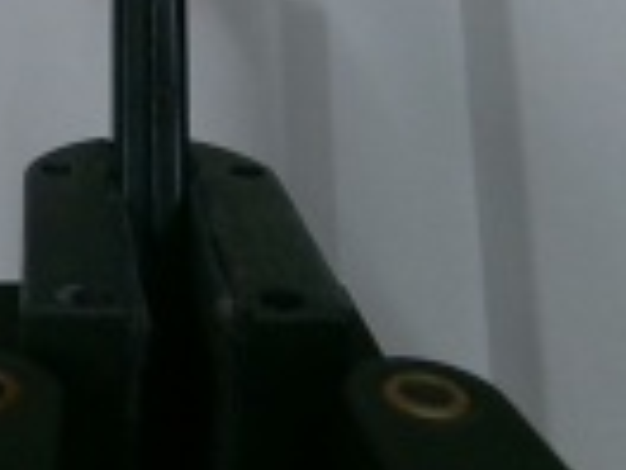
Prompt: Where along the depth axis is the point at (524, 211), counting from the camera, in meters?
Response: The depth is 0.151 meters.

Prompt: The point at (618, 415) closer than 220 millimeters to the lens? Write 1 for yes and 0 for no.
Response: 1

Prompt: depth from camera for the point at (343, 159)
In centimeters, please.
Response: Its depth is about 14.6 centimeters.

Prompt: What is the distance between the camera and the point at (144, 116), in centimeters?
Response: Close to 9.4 centimeters.

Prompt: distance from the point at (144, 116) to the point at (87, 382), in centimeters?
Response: I'd say 2.9 centimeters.

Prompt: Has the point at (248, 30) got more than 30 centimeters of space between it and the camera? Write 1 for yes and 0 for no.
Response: 0

